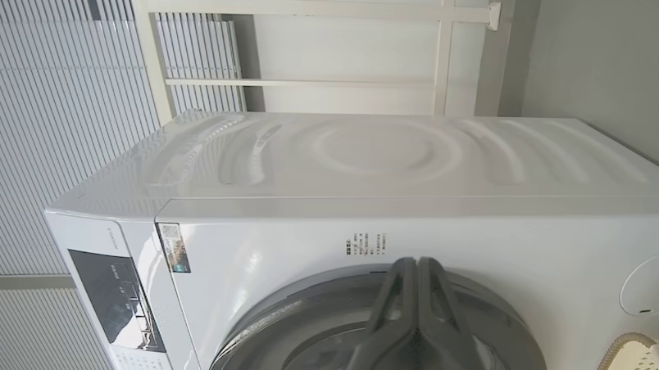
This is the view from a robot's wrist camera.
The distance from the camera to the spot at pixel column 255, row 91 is 149.6 centimetres.
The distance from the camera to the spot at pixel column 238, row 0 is 129.4 centimetres.
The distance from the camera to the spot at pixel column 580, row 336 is 51.4 centimetres.
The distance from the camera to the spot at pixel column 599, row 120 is 76.4 centimetres.
